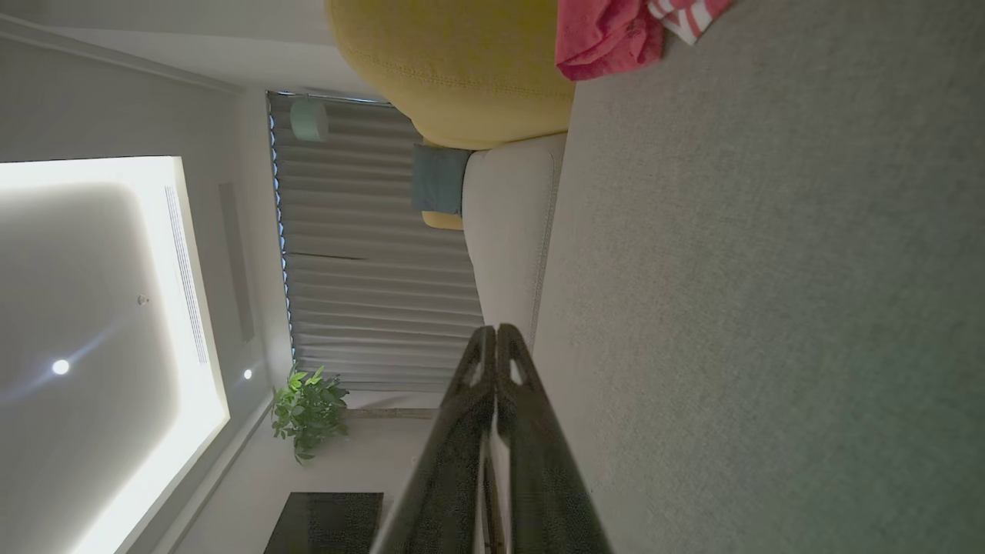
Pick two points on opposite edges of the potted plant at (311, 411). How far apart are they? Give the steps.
Actual span ≈ 64.3 cm
Endpoints: (288, 379), (329, 436)
Span in pixels = √((329 - 288)² + (436 - 379)²) = 70 px
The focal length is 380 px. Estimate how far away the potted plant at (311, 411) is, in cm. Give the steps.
Distance = focal length × actual span / span in pixels = 380 × 64.3 / 70 = 349.1 cm
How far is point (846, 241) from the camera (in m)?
0.111
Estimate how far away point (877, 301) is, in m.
0.103
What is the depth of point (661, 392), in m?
0.191
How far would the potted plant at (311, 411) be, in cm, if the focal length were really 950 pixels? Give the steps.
Distance = focal length × actual span / span in pixels = 950 × 64.3 / 70 = 872.6 cm
